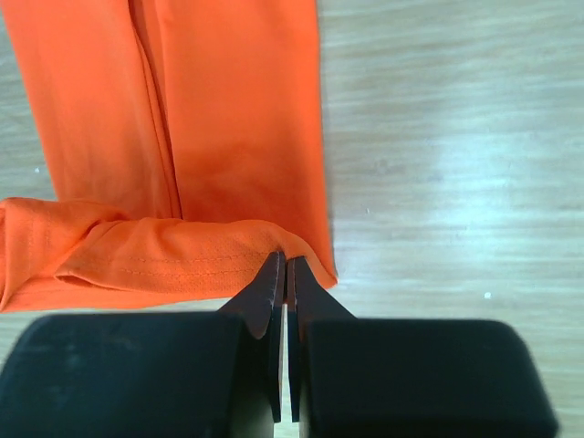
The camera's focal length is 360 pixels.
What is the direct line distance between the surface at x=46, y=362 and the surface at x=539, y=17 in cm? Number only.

26.4

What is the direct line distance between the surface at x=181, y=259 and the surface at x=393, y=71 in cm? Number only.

16.8

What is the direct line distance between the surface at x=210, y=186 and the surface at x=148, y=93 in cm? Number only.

7.6

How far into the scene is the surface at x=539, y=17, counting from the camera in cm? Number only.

19.9

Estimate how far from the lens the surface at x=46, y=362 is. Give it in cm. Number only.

3.2

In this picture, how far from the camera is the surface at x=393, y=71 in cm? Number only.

22.1

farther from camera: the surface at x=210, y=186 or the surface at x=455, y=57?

surface at x=210, y=186

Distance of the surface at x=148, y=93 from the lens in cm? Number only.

24.6

